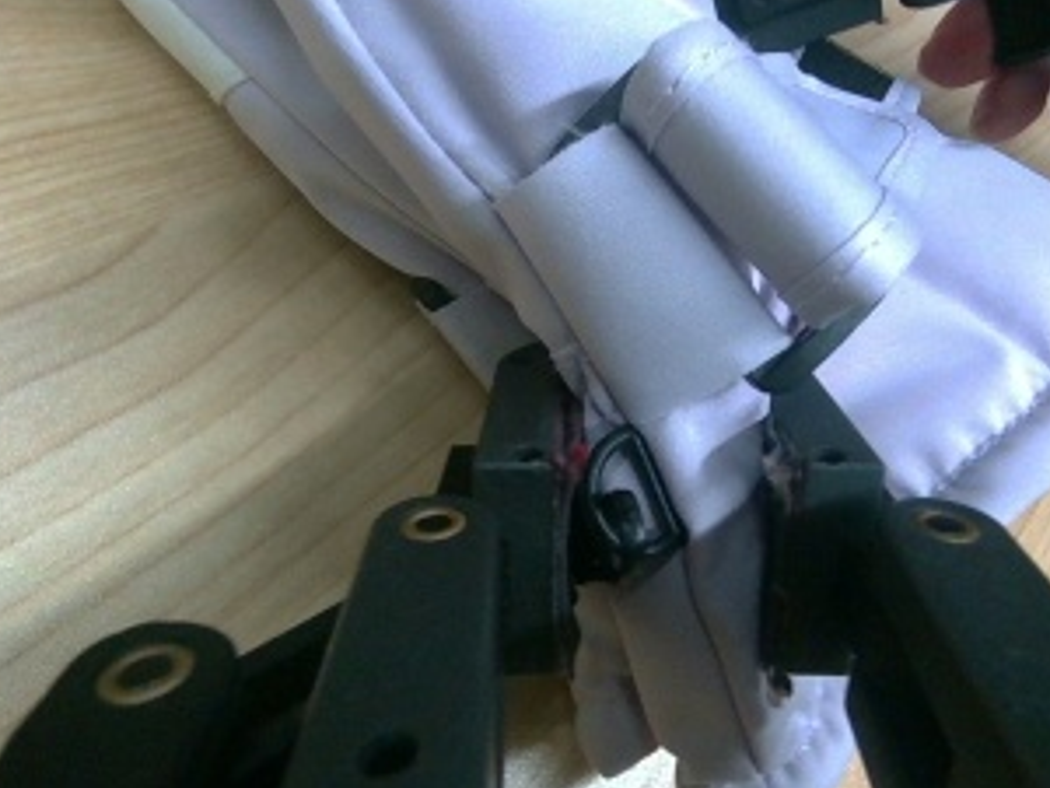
Q1. Determine the physical width of the small black clip near (628, 530).
A1. 1.0 centimetres

Q2. Report the longest visible dimension of the small black clip near (628, 530).
A2. 1.7 centimetres

Q3. The small black clip near (628, 530) is how far from the camera?
A3. 8.2 centimetres

